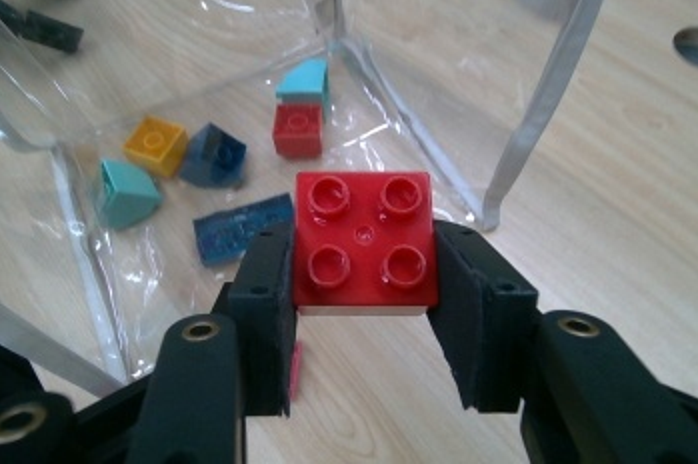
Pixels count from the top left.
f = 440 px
Operator: Suppose the picture is mirrored top-to-bottom. Is the orange brick near <155, 145> then to the right or left of the light blue brick near <305, 81>?
Robot: Left
Operator: In the camera's image, would moving the teal brick near <125, 193> straight to the left head it toward the light blue brick near <305, 81>?
Robot: No
Operator: Would the orange brick near <155, 145> sit on the right once the photo is rotated through 180 degrees?
Robot: Yes
Operator: If the wrist turned the camera toward the teal brick near <125, 193>, would it be turning right or left?
Robot: Left
Operator: Suppose you tipped the photo onto its side so its top edge faced right. Which of the teal brick near <125, 193> or the light blue brick near <305, 81> would sit nearer the left edge?
Robot: The teal brick
